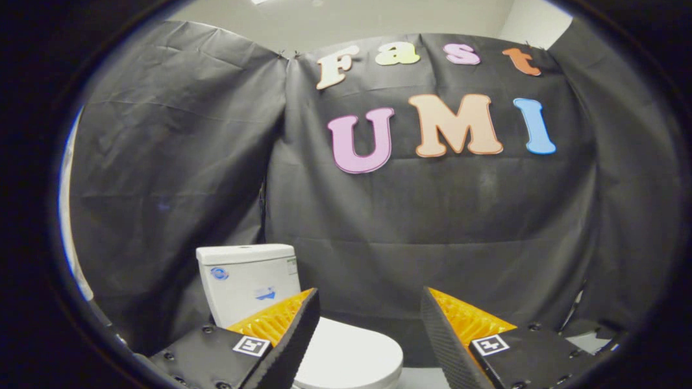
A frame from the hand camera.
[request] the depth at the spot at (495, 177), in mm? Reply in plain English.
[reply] From where the picture was taken, the spot at (495, 177) is about 628 mm away.
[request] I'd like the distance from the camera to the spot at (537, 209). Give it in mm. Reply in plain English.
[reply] The spot at (537, 209) sits 554 mm from the camera.
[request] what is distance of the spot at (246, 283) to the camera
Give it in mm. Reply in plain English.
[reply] The distance from the camera to the spot at (246, 283) is 557 mm.
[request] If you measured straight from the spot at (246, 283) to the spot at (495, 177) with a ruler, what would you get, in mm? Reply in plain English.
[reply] Going straight from the spot at (246, 283) to the spot at (495, 177) covers 943 mm.
